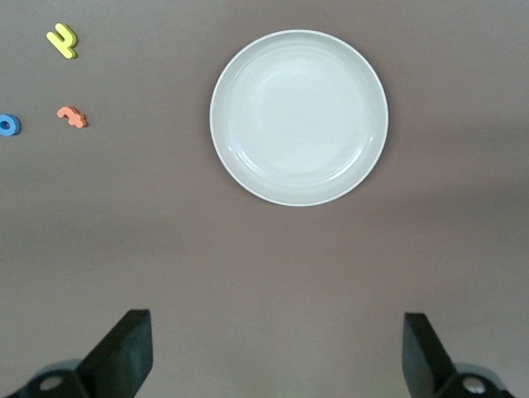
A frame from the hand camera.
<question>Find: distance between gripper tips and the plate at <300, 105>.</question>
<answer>35.2cm</answer>
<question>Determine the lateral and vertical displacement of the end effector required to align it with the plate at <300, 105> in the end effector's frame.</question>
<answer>0.4cm right, then 8.9cm up</answer>
